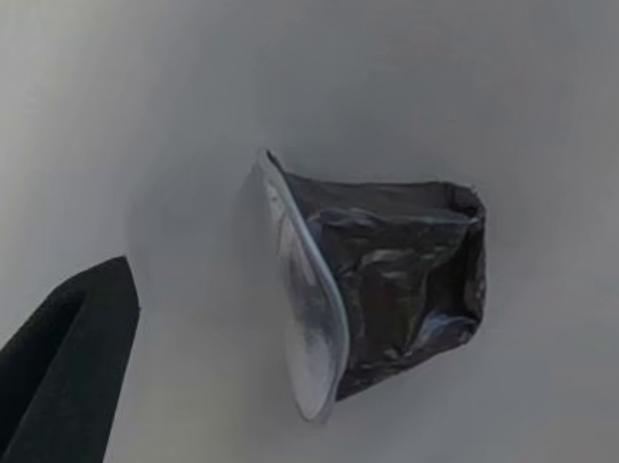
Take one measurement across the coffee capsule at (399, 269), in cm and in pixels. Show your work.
True size ≈ 2.6 cm
Edge pixels: (284, 287), (486, 257)
Size in the image = √((486 - 284)² + (287 - 257)²) = 204 px
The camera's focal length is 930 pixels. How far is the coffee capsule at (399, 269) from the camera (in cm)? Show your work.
Depth = focal length × true size / size in the image = 930 × 2.6 / 204 = 11.9 cm
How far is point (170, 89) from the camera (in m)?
0.12
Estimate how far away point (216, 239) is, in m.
0.13
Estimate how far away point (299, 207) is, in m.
0.10
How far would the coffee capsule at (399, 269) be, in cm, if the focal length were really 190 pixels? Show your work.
Depth = focal length × true size / size in the image = 190 × 2.6 / 204 = 2.4 cm
